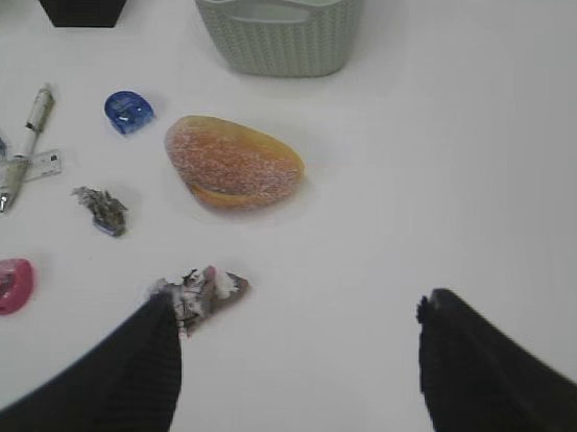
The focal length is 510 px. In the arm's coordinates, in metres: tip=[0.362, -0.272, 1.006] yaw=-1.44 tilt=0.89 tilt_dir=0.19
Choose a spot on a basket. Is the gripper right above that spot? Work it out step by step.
Basket: at (281, 22)
Going straight down, the gripper lands at: (323, 400)
Gap right in the picture ≈ -0.023 m
Gap up in the picture ≈ 0.288 m
Picture right, in the arm's axes = (cos(yaw), sin(yaw)) = (cos(-1.44), sin(-1.44)) = (0.130, -0.991)
Picture up, in the arm's axes = (-sin(yaw), cos(yaw)) = (0.991, 0.130)
Move = gap right × picture right + gap up × picture up = -0.023 × (0.130, -0.991) + 0.288 × (0.991, 0.130) = (0.282, 0.060) m
New position = tip + move = (0.362, -0.272) + (0.282, 0.060) = (0.644, -0.212) m
Distance to move = √(0.282² + 0.060²) = 0.288 m
Lined up (within 0.02 m)? 0.288 ≥ 0.02, so no
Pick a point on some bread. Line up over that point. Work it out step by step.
Bread: at (234, 166)
Going straight down, the gripper lands at: (323, 400)
Gap right in the picture ≈ -0.058 m
Gap up in the picture ≈ 0.158 m
Picture right, in the arm's axes = (cos(yaw), sin(yaw)) = (cos(-1.44), sin(-1.44)) = (0.130, -0.991)
Picture up, in the arm's axes = (-sin(yaw), cos(yaw)) = (0.991, 0.130)
Move = gap right × picture right + gap up × picture up = -0.058 × (0.130, -0.991) + 0.158 × (0.991, 0.130) = (0.149, 0.078) m
New position = tip + move = (0.362, -0.272) + (0.149, 0.078) = (0.511, -0.194) m
Distance to move = √(0.149² + 0.078²) = 0.168 m
Lined up to begin with (within 0.02 m)? 0.168 ≥ 0.02, so no
